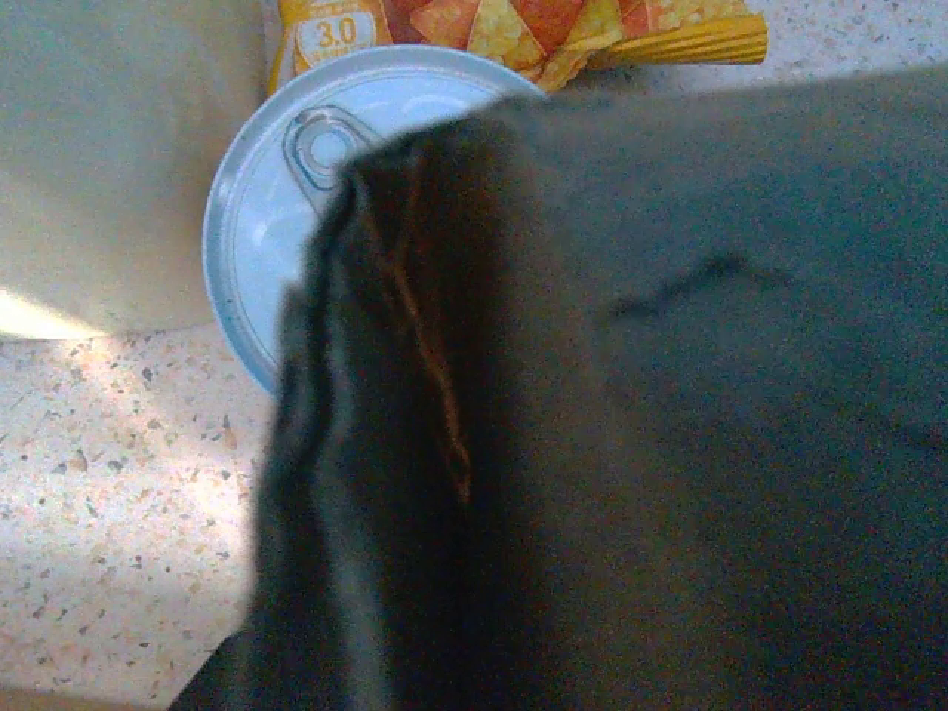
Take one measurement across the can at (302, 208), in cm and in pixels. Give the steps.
Actual size ≈ 6.4 cm
Opposite edges: (213, 308), (447, 49)
Size in pixels = √((447 - 213)² + (308 - 49)²) = 349 px
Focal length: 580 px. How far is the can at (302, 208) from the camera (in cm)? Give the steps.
Depth = focal length · actual size / size in pixels = 580 · 6.4 / 349 = 10.6 cm
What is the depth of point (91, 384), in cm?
15.8
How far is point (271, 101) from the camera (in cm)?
10.3
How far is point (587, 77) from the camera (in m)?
0.174
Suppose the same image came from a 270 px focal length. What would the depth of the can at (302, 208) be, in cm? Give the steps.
Depth = focal length · actual size / size in pixels = 270 · 6.4 / 349 = 5.0 cm
